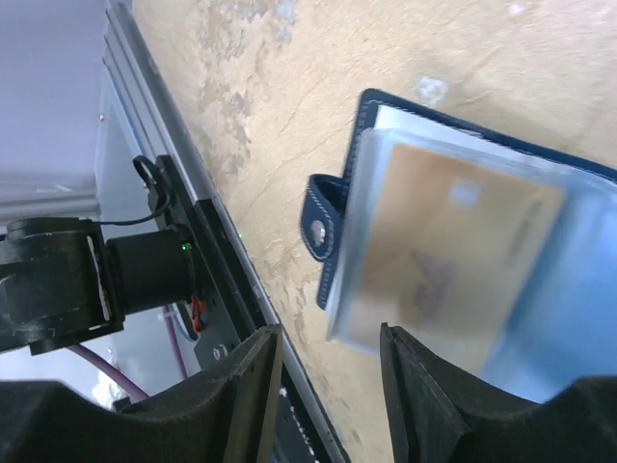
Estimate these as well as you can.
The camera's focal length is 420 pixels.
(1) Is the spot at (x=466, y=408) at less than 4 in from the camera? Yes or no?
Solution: Yes
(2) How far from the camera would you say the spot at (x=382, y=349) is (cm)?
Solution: 13.4 cm
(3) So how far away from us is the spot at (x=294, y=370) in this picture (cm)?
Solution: 28.5 cm
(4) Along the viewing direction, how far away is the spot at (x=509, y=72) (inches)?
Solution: 5.3 in
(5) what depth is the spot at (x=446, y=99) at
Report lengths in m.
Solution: 0.155 m
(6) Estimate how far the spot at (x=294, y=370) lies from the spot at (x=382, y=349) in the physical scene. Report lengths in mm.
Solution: 164 mm
